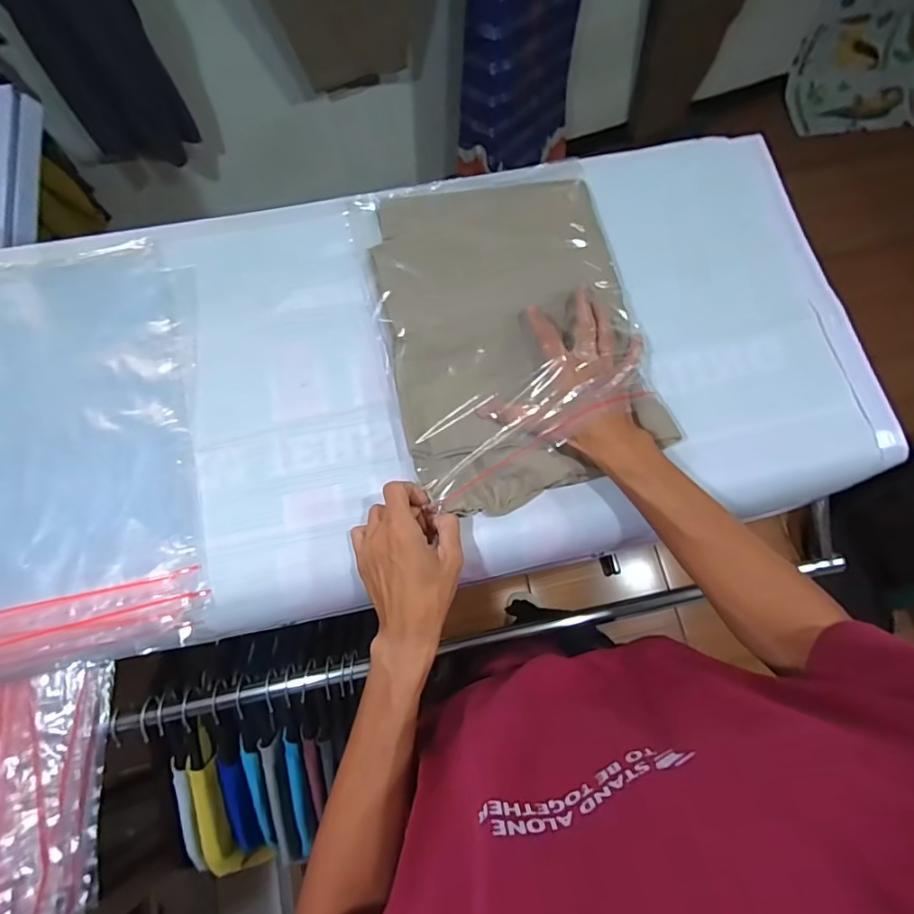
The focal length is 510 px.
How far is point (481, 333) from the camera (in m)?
0.542
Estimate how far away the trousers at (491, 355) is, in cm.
55.2
